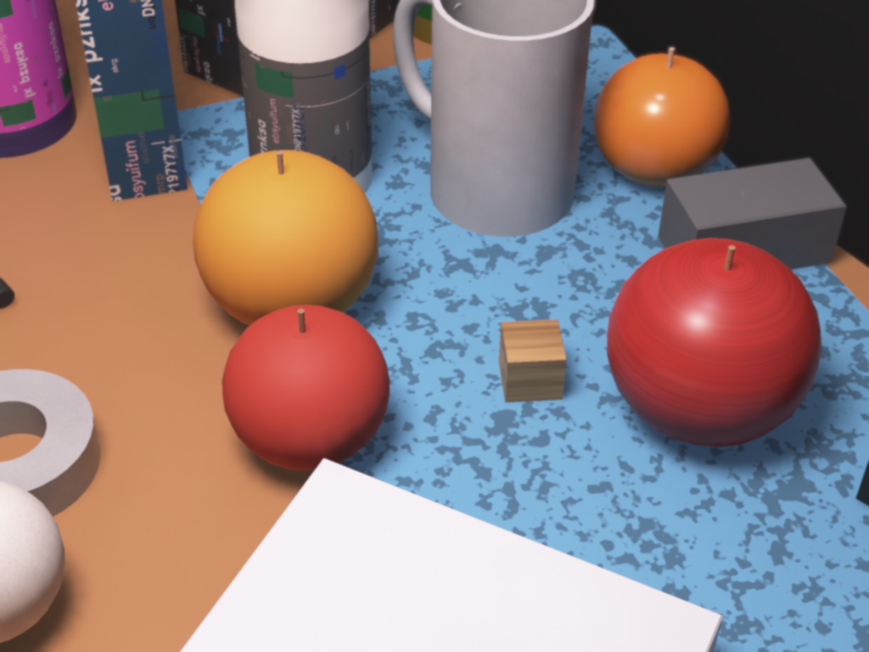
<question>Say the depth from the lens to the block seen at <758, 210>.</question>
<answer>approximately 61.7 cm</answer>
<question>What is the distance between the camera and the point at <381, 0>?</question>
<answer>approximately 77.4 cm</answer>
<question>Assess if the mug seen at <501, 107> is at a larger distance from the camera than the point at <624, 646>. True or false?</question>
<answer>true</answer>
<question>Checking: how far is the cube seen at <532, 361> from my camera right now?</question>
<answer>approximately 56.3 cm</answer>
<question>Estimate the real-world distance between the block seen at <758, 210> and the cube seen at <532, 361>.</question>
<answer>approximately 13.3 cm</answer>
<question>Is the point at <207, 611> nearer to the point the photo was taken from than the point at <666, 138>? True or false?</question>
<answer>true</answer>
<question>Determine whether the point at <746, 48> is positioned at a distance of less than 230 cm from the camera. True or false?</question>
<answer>true</answer>
